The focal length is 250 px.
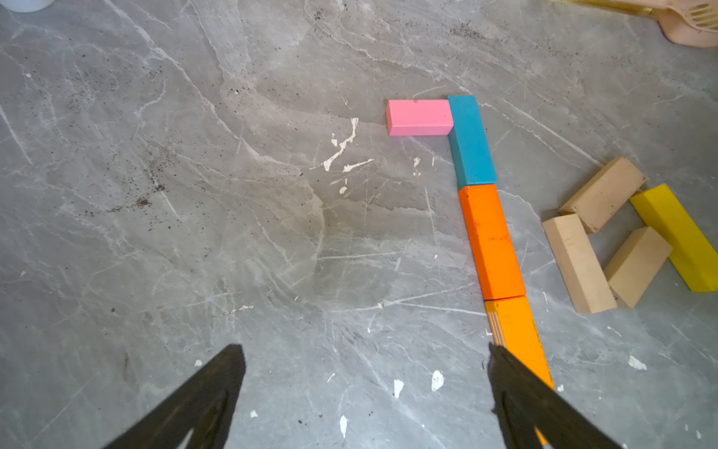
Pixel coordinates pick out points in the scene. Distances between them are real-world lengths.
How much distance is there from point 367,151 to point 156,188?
178 millimetres

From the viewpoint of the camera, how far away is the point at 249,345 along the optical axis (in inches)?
6.99

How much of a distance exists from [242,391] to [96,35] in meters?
0.33

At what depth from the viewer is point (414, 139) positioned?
0.802 ft

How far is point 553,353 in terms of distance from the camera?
197mm

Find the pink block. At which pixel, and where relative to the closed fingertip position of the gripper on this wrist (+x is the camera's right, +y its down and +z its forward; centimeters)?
(420, 116), offset (5.5, -13.9, 14.0)

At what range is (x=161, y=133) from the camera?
21.8 cm

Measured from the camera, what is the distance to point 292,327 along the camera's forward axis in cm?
18.4

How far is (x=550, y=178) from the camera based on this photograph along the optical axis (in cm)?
24.7

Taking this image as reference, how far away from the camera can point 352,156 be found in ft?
0.76

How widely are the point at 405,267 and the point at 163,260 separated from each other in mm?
186

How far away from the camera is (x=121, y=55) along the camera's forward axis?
0.24 m

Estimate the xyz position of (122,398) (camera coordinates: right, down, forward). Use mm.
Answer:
(-154, 109, 162)

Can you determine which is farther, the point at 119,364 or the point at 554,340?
the point at 554,340

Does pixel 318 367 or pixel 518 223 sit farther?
pixel 518 223

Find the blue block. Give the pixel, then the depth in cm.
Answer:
[472, 139], 23.4 cm

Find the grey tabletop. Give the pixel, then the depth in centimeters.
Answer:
(195, 195), 20.5 centimeters

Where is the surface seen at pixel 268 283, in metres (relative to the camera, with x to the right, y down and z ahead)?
(-0.071, 0.047, 0.191)

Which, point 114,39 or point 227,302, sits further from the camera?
point 114,39

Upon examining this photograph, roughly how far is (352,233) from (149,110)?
0.685 feet
